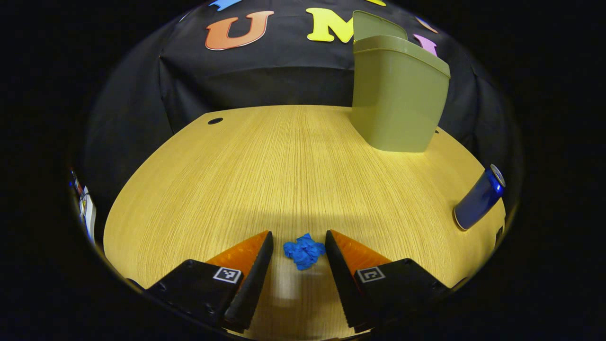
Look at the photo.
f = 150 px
Of the point at (233, 255) and the point at (415, 209), the shallower in depth is the point at (233, 255).
From the lens, the point at (257, 144) is about 27.7 cm away.
Going straight from the point at (260, 99) to the point at (257, 144) covers 34.8 cm.
From where the picture was taken, the point at (173, 183) is about 18.8 cm away.
The point at (363, 107) appears at a camera distance of 27.2 cm.
